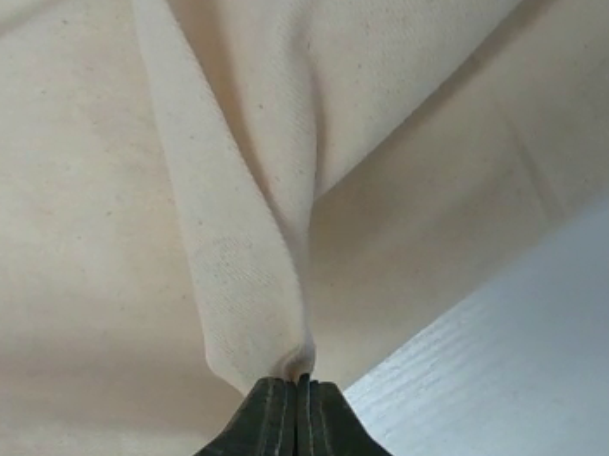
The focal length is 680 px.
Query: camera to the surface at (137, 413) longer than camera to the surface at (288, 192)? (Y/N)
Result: Y.
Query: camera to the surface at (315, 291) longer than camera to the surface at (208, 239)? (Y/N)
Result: Y.
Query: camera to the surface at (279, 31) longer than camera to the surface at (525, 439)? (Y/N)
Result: N.
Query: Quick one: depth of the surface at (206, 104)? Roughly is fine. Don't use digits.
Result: Eighteen centimetres.
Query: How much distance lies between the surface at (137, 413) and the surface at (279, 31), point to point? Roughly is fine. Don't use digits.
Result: Twelve centimetres.
